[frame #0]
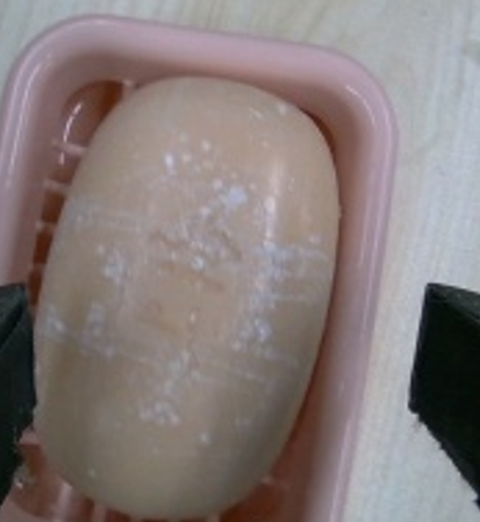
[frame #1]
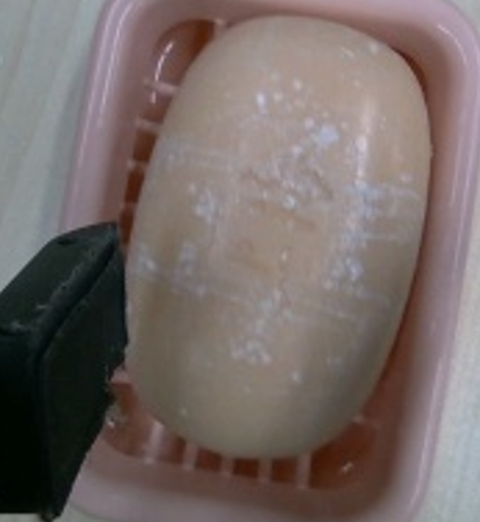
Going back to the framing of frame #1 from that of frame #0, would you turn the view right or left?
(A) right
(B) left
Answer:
B
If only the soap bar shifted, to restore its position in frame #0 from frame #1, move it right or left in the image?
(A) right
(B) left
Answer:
B
